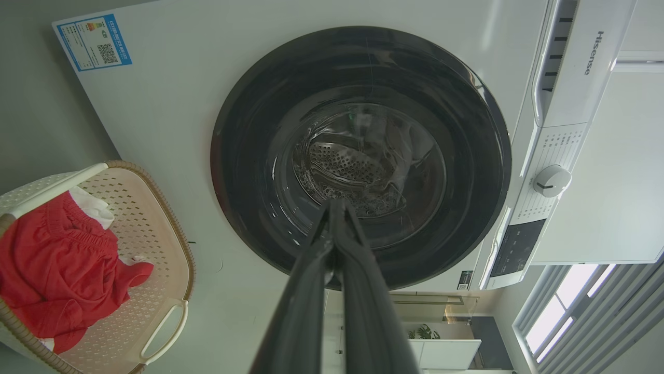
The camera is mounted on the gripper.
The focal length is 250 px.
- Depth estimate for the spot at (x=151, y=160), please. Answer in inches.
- roughly 17.7 in
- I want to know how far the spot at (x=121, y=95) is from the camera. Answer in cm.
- roughly 38.8 cm
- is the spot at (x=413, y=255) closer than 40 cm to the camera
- no
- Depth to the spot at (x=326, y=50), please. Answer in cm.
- roughly 32.2 cm
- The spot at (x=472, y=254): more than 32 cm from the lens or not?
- yes
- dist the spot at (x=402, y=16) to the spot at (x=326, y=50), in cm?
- roughly 10.5 cm
